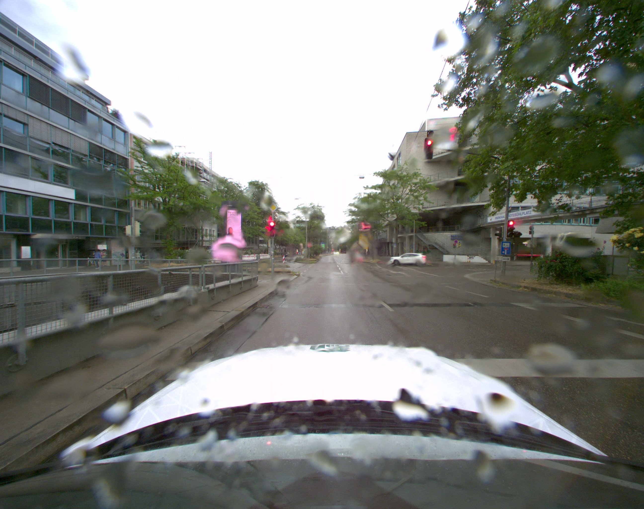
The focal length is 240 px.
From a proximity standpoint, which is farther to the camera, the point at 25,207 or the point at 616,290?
the point at 25,207

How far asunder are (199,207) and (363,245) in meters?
25.5

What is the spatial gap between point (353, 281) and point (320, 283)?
6.10ft

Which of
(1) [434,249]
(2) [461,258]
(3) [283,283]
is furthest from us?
(1) [434,249]

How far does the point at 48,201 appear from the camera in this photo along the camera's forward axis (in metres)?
21.7

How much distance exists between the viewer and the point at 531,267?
35.8ft

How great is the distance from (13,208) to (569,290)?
114 feet

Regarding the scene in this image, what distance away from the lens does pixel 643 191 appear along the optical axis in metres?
12.8

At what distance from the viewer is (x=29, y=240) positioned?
63.4 ft

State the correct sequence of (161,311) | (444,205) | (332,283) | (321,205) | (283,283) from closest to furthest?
1. (161,311)
2. (283,283)
3. (332,283)
4. (444,205)
5. (321,205)

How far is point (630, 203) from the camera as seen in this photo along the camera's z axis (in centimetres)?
1546

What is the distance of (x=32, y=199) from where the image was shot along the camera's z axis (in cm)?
1898

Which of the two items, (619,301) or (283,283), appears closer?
(619,301)

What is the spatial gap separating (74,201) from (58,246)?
4.14 metres

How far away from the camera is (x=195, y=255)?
107 ft

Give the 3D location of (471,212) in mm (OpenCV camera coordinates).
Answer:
(24306, -6780, 40478)

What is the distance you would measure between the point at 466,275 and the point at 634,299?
9.86 m

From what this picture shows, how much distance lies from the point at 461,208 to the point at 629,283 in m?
37.1

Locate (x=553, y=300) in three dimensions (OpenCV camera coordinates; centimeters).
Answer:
(721, 149, 765)

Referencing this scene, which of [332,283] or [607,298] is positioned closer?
[607,298]

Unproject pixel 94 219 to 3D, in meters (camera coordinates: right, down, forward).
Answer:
(-27.41, -3.95, 28.49)

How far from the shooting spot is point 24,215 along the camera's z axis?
1866 centimetres

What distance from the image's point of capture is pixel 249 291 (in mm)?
8840
